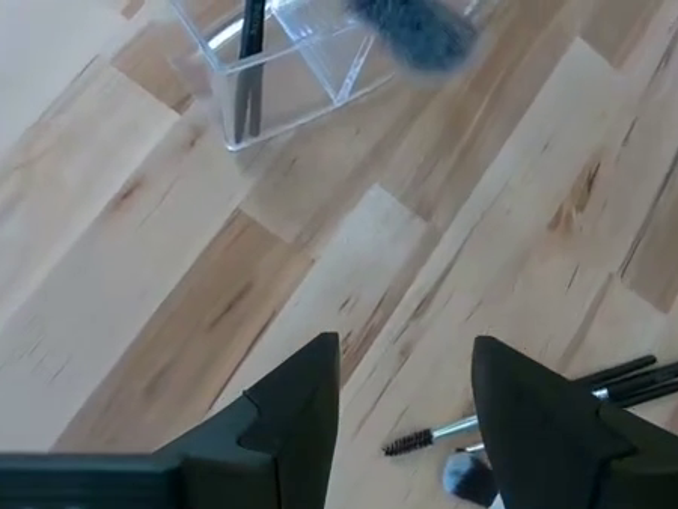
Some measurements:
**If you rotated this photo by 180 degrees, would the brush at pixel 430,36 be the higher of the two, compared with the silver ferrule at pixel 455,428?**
no

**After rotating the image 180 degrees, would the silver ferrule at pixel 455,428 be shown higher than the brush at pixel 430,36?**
yes

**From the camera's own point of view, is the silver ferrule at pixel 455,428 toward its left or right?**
right

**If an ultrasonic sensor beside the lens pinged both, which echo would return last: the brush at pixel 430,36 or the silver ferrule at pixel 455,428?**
the silver ferrule

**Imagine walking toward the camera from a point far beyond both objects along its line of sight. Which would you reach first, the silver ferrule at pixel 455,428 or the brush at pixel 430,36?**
the silver ferrule

